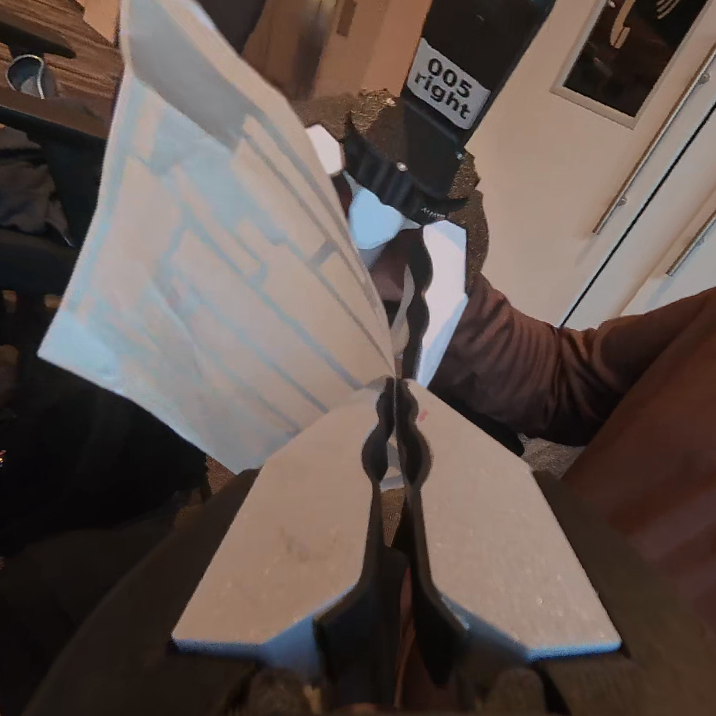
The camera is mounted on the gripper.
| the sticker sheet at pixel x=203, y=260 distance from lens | 13.7cm |
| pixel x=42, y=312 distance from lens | 111.3cm |
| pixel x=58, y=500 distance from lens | 76.3cm |
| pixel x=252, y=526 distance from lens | 8.1cm |
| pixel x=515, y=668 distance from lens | 5.5cm |
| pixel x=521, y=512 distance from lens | 8.0cm |
